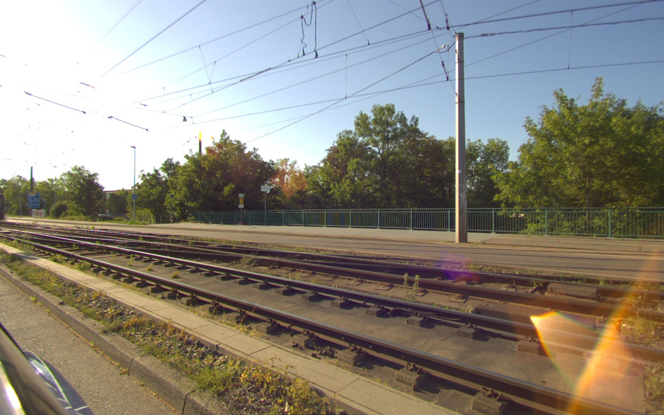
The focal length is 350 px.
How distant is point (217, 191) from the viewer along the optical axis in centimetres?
3673

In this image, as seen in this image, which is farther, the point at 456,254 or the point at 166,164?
the point at 166,164

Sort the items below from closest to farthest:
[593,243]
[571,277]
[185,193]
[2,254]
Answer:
[571,277]
[2,254]
[593,243]
[185,193]

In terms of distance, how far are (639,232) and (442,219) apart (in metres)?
21.4

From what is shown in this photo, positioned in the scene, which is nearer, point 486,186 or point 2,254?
point 2,254

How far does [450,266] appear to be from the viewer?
8151 millimetres

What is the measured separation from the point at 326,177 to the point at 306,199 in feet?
15.4

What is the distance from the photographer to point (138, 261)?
10.2 metres

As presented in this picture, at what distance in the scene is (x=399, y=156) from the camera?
39.3 metres

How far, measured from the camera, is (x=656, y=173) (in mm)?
15649

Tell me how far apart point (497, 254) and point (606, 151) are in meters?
9.19

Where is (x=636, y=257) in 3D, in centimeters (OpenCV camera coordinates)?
(839, 135, 935)

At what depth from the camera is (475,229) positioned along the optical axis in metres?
41.3

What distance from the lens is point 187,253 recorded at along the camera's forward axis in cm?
1197

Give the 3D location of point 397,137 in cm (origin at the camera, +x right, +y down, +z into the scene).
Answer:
(806, -764, 3947)

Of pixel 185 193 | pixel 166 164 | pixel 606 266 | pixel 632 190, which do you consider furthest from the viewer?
pixel 166 164

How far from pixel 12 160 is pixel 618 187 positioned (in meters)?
41.8

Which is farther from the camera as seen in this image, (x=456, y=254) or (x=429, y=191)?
(x=429, y=191)

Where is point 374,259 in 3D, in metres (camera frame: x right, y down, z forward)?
(1.30, 1.41, 9.40)

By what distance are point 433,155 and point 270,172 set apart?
22.3 m

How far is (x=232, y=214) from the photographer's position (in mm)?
38208

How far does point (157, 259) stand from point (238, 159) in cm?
2817

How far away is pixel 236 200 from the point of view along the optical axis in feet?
113
